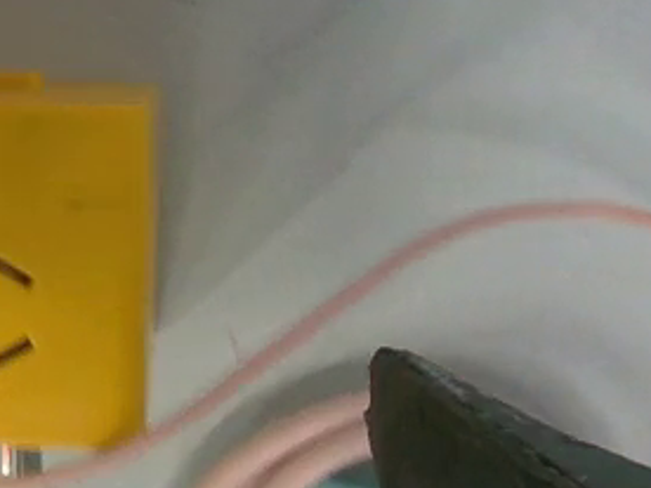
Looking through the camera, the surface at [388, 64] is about 217 mm away.
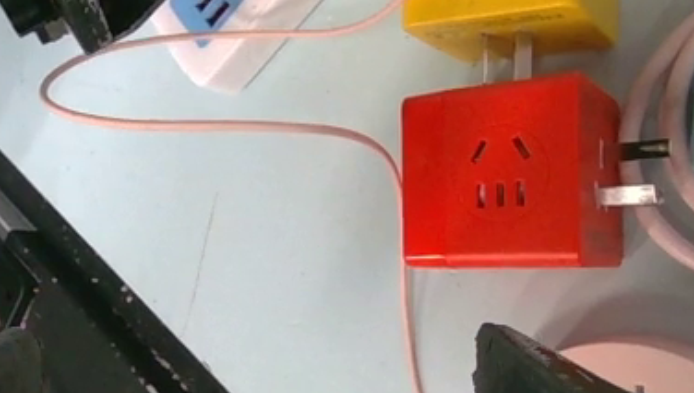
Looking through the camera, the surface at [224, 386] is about 388 mm away.
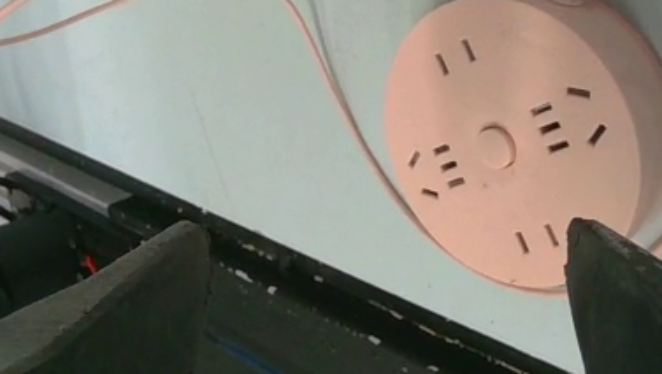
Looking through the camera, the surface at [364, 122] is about 330 mm away.
